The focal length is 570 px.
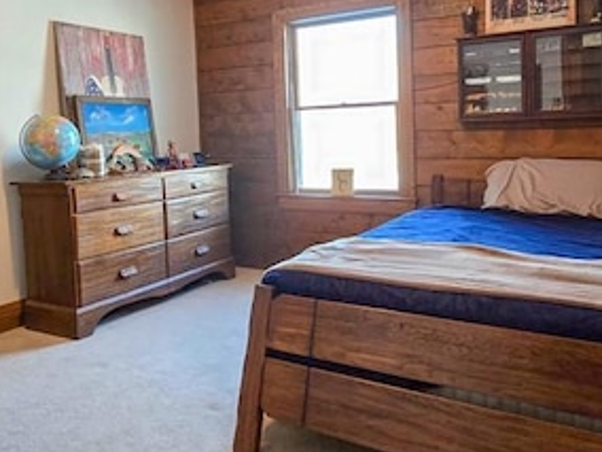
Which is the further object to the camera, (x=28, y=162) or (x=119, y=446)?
(x=28, y=162)

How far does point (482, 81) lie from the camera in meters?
3.37

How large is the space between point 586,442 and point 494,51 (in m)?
2.45

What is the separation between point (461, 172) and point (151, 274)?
2.04m

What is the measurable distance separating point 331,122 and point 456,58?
1027 millimetres

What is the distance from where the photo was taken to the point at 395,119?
3.79 m

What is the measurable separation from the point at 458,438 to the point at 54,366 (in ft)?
6.49

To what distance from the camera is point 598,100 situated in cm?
305

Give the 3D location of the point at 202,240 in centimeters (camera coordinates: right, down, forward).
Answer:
(-68, 7, 398)

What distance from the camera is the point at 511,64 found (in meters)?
3.26

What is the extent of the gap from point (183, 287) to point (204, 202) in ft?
1.93

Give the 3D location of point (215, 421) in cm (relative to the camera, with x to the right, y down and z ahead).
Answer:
(-32, 71, 226)

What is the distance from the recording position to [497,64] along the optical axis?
10.9 feet

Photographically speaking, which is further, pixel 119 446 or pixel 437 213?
pixel 437 213

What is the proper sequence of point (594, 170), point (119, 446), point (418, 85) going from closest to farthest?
1. point (119, 446)
2. point (594, 170)
3. point (418, 85)

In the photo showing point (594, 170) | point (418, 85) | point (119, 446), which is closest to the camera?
point (119, 446)

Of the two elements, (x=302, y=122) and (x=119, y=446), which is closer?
(x=119, y=446)

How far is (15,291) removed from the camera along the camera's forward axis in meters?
3.37

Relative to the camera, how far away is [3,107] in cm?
319

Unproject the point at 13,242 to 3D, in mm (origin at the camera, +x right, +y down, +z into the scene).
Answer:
(-1666, 69, 3343)

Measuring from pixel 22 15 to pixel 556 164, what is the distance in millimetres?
3204

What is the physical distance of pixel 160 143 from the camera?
13.8ft

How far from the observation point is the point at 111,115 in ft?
12.3
